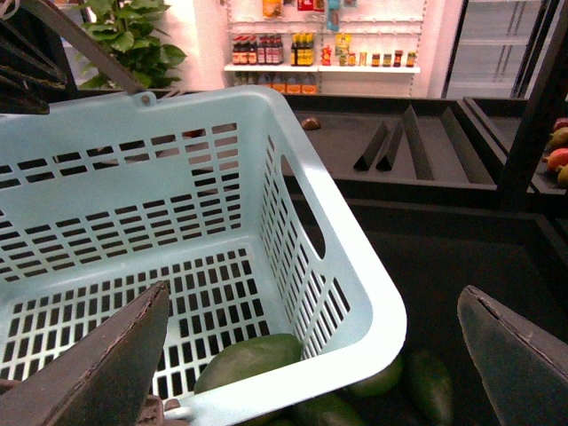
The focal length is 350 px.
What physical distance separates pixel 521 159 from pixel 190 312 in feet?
2.288

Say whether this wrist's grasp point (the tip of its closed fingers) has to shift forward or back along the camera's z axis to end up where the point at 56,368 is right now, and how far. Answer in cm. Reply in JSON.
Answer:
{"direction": "back", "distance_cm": 3.5}

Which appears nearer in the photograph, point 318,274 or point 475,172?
point 318,274

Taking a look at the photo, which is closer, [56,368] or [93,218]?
[56,368]

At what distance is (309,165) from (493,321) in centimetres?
20.1

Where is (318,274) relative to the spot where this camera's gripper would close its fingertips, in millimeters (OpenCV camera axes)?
(18, 21, 165)

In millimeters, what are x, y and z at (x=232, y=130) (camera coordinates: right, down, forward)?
(-52, -88, 355)

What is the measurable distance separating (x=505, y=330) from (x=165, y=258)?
403 millimetres

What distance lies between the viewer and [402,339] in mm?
178

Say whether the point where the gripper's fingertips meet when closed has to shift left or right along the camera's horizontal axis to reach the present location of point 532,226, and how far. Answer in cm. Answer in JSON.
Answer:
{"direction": "right", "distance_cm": 50.6}

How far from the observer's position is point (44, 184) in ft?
1.102

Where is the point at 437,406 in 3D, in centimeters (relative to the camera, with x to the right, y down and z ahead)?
(19.2, 23.6, 43.7)

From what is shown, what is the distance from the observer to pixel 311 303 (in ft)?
0.946

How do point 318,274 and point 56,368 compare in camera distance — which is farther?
point 318,274

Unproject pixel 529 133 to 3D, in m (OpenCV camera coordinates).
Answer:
(0.473, -0.161, 0.675)

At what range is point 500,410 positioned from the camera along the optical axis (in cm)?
8.5

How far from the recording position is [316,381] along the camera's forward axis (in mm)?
164

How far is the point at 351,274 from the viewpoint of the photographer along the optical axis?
0.212 meters

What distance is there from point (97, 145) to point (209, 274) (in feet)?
0.603

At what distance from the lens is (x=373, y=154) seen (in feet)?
3.624

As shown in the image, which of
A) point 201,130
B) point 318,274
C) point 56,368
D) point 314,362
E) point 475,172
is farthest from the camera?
point 475,172

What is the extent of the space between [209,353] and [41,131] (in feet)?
0.846

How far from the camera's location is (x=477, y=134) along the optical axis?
3.540ft

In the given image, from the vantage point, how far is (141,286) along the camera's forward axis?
410mm

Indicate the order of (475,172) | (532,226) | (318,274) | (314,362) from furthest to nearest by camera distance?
(475,172)
(532,226)
(318,274)
(314,362)

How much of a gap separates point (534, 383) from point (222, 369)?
264 millimetres

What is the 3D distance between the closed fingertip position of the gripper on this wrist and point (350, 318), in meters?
0.131
